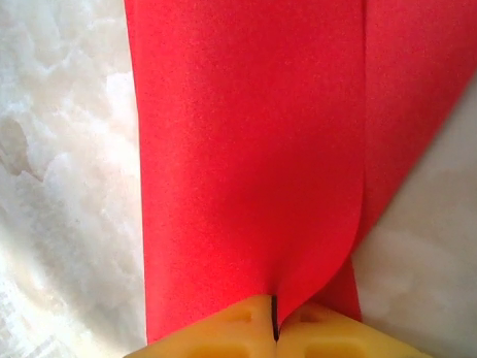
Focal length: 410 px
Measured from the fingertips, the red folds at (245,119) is 4.7 cm away.
